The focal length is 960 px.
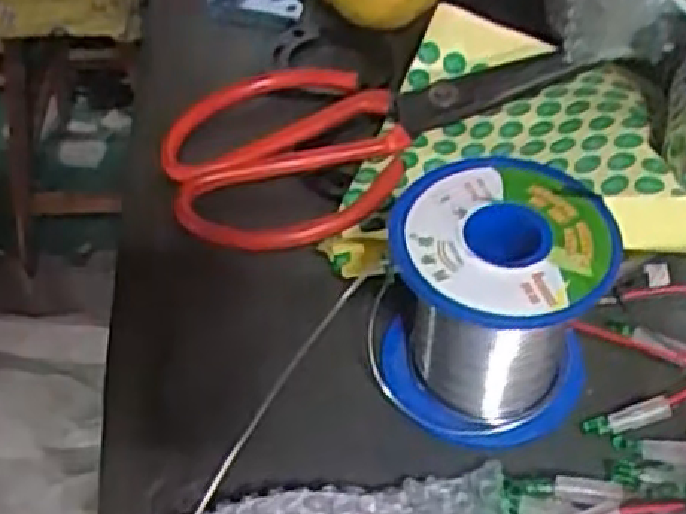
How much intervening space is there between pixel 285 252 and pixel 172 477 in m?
0.095

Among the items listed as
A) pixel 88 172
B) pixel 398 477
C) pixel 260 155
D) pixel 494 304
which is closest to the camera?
pixel 494 304

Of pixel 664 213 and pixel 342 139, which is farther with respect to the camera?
pixel 342 139

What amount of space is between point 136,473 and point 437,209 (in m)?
0.120

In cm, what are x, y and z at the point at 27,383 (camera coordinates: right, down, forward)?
(-41.0, 16.5, 124.9)

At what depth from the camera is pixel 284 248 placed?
1.151 feet

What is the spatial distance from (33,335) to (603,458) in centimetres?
109.2

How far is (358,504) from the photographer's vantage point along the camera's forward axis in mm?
269

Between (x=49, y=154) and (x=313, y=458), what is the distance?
150.3 cm

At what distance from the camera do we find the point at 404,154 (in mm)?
381

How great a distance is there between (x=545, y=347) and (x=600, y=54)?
0.163m

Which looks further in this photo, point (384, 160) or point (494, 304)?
point (384, 160)

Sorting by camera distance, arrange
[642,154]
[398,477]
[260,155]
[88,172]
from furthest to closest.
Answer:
1. [88,172]
2. [260,155]
3. [642,154]
4. [398,477]

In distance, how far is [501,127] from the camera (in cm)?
38.5

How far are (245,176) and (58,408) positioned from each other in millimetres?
878

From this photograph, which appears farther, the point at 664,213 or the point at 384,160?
the point at 384,160

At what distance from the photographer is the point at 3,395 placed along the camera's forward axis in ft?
4.104

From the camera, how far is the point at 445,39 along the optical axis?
422 mm

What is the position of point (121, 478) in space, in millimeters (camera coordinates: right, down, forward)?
(-66, 66, 286)

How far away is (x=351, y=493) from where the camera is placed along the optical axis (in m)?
0.273

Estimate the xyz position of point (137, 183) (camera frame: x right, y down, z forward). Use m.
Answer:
(-0.083, -0.030, 0.391)

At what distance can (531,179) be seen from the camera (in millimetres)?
294

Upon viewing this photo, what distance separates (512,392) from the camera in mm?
300
